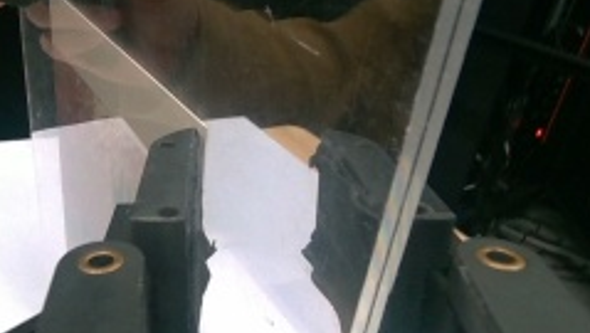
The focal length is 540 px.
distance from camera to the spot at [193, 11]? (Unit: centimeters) I'd say 10.5 cm.
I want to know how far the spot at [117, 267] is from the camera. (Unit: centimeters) 6.5 cm, roughly.
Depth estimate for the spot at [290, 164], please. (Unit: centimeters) 8.6 cm or so.
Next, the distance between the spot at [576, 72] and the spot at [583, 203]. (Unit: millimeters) It comes to 877 mm.
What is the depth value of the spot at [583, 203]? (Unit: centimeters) Around 182.7 cm.
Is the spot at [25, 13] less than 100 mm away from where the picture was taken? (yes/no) No
